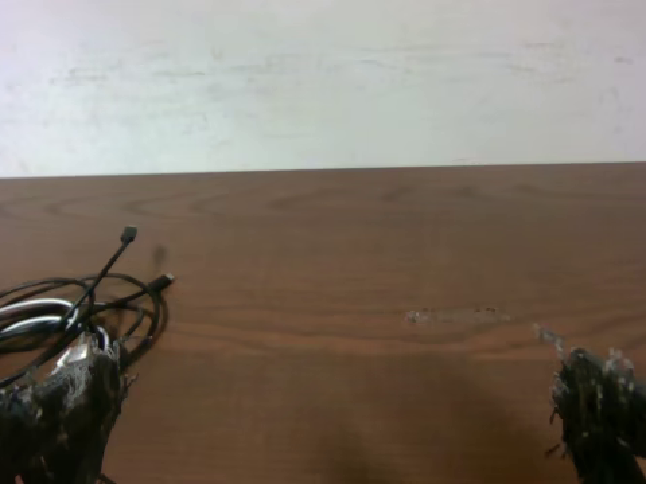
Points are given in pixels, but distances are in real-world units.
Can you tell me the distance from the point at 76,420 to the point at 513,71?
1.903ft

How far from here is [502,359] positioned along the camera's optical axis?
0.308 m

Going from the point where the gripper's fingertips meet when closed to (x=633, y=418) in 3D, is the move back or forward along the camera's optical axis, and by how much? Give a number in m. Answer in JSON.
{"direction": "back", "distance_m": 0.025}

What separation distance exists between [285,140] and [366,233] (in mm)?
216

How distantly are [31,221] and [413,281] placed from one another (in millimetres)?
483

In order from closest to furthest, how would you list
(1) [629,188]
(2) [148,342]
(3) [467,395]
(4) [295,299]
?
(3) [467,395]
(2) [148,342]
(4) [295,299]
(1) [629,188]

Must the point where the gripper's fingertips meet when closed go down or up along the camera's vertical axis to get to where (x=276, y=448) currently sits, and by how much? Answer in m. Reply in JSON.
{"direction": "down", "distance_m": 0.091}

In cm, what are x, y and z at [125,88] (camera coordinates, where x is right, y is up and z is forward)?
(-26.7, 20.9, 59.1)

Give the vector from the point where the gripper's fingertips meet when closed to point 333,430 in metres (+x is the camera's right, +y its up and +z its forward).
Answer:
(0.005, -0.083, 0.177)

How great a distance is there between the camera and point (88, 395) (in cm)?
8.8

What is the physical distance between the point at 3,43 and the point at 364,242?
1.799 ft

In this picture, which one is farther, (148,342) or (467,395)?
(148,342)

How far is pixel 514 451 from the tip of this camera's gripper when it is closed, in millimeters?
209

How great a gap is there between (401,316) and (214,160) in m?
0.400

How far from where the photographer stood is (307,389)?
300 millimetres

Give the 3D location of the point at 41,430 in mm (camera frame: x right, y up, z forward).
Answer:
(-48, -32, 75)

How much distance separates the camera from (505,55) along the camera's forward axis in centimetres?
52.1

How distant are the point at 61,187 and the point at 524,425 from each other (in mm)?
656

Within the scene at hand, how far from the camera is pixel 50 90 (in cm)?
60.4

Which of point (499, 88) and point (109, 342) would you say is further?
point (499, 88)

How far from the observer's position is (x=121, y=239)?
487mm

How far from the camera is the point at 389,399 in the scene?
287 mm

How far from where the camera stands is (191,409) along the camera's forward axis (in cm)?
29.3

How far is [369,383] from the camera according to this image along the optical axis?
0.981 ft

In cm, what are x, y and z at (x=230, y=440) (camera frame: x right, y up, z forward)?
(-5.7, -12.3, 27.2)

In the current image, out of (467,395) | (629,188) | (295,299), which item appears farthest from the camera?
(629,188)

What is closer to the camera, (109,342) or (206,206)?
(109,342)
